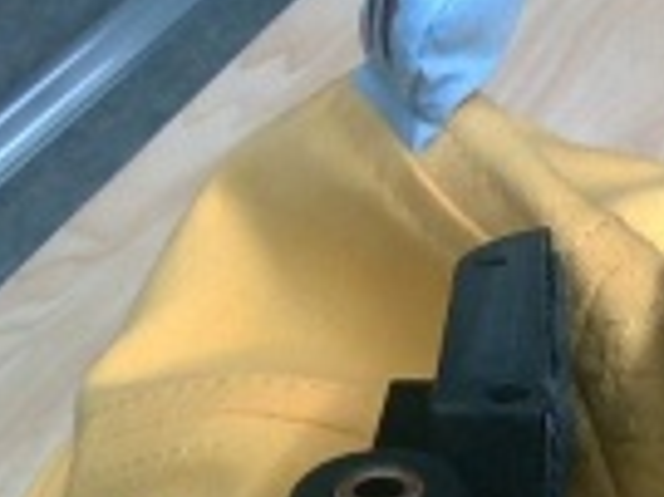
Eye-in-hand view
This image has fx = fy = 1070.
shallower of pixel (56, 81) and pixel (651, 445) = pixel (651, 445)
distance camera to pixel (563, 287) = 10.0 centimeters
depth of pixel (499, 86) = 50.1 centimeters
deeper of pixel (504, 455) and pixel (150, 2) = pixel (150, 2)
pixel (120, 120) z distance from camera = 135.4 centimeters
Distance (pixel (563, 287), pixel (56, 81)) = 135.6 centimeters
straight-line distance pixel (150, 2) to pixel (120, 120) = 18.5 centimeters
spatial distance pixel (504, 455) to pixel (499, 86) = 44.0 centimeters
